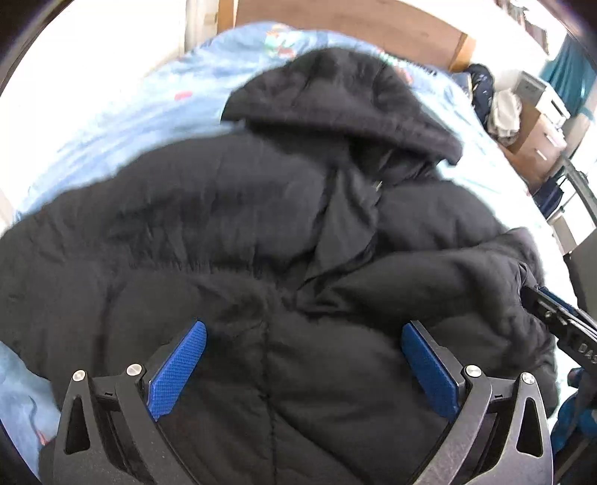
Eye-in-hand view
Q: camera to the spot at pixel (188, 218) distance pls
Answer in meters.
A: 0.142 meters
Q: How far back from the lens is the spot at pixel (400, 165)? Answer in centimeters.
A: 19.8 centimeters
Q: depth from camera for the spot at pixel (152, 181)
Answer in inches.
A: 5.8 inches
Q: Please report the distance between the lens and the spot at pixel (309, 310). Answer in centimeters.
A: 13.3 centimeters
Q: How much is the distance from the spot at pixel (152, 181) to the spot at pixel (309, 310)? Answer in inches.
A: 6.0 inches
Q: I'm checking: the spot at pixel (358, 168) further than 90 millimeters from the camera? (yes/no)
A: yes
